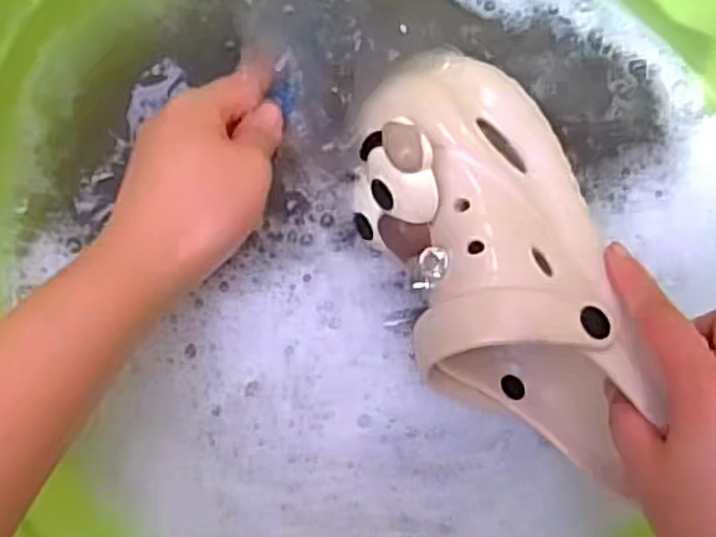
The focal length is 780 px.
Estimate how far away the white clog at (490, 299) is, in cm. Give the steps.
Edges: (427, 52), (623, 495)
True size ≈ 23.4 cm
Apparent size = √((623 - 427)² + (495 - 52)²) = 484 px
Depth = focal length · true size / apparent size = 780 · 23.4 / 484 = 37.7 cm
